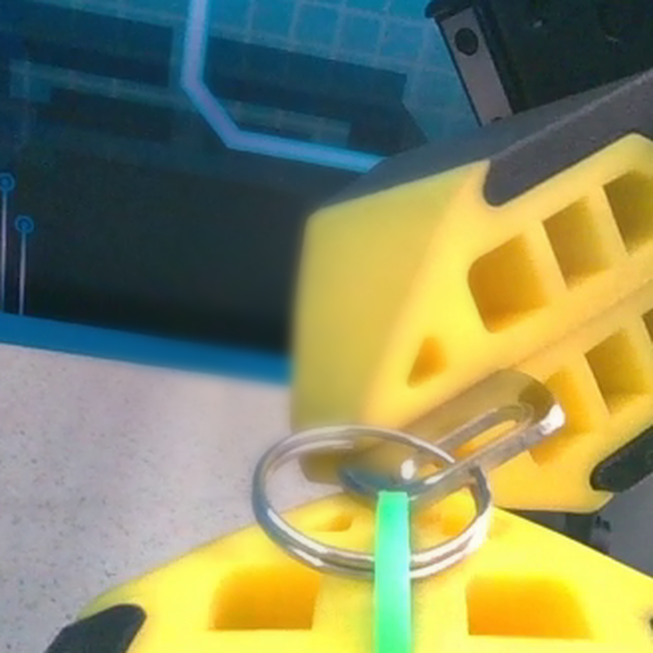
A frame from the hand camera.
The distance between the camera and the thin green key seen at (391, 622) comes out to 0.06 meters.
